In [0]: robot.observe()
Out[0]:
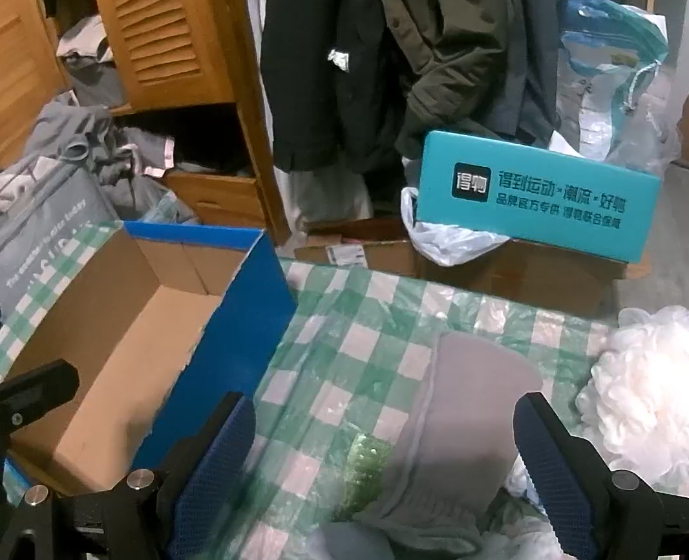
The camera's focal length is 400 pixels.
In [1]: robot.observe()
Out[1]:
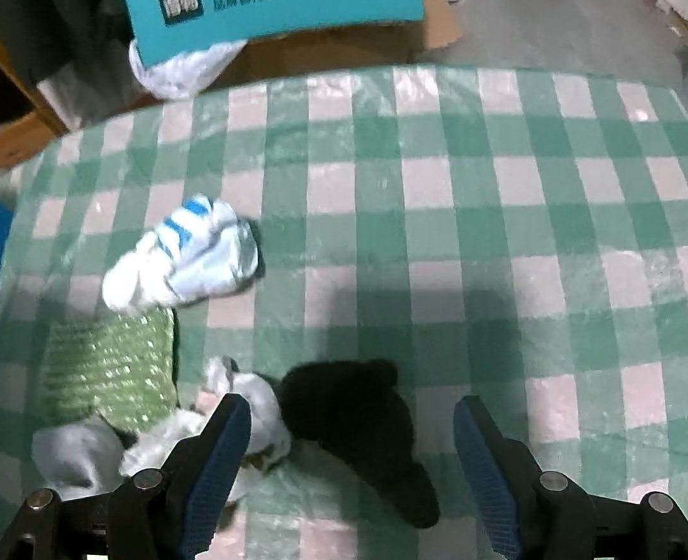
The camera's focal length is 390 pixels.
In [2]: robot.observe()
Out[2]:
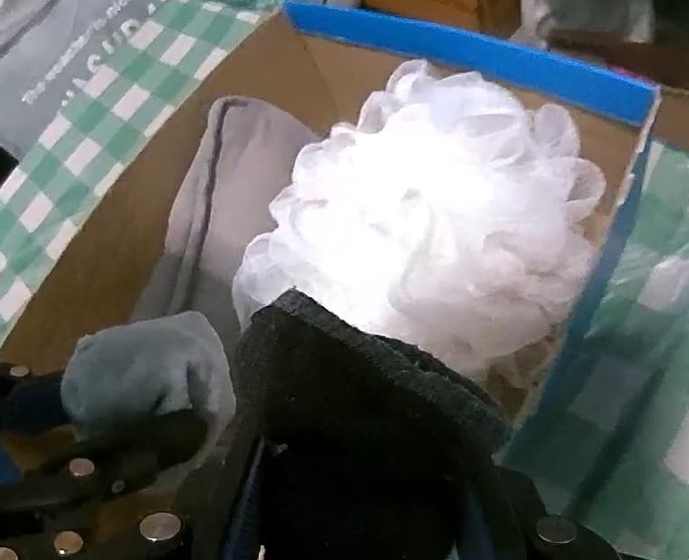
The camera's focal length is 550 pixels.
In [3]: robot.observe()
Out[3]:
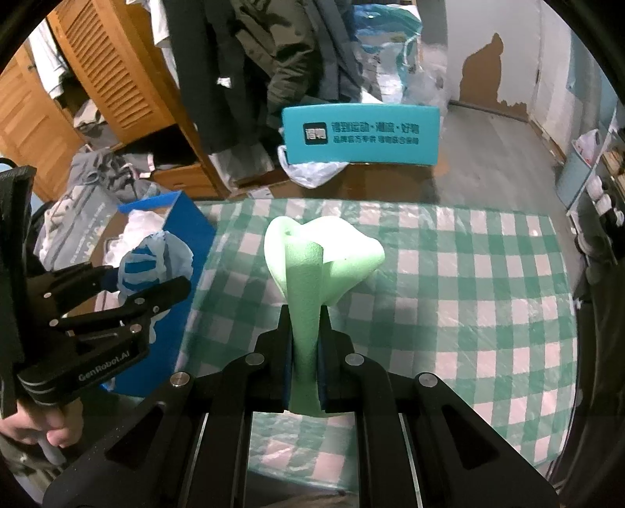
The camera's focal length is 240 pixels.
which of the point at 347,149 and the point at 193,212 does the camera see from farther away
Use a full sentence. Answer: In terms of distance to the camera, between the point at 347,149 and the point at 193,212 the larger belongs to the point at 347,149.
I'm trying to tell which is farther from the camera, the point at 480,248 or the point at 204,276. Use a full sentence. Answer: Of the pair the point at 480,248 and the point at 204,276, the one farther out is the point at 204,276.
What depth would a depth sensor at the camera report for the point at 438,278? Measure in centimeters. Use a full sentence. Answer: The point at 438,278 has a depth from the camera of 29.1 cm.
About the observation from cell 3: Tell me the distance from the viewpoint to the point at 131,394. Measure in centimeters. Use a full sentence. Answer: Seen from the camera, the point at 131,394 lies at a depth of 20.5 cm.
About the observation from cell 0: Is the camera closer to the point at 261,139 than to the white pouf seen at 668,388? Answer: no
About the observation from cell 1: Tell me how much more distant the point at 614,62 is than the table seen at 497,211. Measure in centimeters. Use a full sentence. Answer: The point at 614,62 sits deeper in the scene than the table seen at 497,211, by 51.5 cm.
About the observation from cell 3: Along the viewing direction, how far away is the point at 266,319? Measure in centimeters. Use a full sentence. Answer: From where the picture was taken, the point at 266,319 is about 31.3 cm away.
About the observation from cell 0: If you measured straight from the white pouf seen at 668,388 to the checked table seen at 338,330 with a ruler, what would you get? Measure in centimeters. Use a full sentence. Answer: A string stretched from the white pouf seen at 668,388 to the checked table seen at 338,330 would measure 29.6 cm.
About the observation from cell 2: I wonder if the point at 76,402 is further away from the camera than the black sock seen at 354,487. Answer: yes
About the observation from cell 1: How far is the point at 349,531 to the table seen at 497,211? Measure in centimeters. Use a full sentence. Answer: Measured point to point, the point at 349,531 and the table seen at 497,211 are 19.8 cm apart.
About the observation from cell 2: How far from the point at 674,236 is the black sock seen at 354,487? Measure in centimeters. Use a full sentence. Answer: Taking depth into account, the black sock seen at 354,487 and the point at 674,236 are 25.1 cm apart.
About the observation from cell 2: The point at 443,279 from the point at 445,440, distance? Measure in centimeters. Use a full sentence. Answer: The 3D distance between the point at 443,279 and the point at 445,440 comes to 8.4 cm.
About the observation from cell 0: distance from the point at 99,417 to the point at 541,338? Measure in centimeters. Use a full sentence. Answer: The point at 99,417 and the point at 541,338 sit about 48.5 cm from each other.
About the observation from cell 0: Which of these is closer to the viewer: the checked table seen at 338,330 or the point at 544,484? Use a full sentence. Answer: Looking at the checked table seen at 338,330 and the point at 544,484, the camera sits closer to the point at 544,484.
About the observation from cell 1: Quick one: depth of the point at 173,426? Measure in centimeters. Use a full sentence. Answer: The estimated depth of the point at 173,426 from the camera is 18.0 cm.
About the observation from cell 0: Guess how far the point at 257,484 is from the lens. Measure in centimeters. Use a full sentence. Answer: The depth of the point at 257,484 is 29.4 cm.
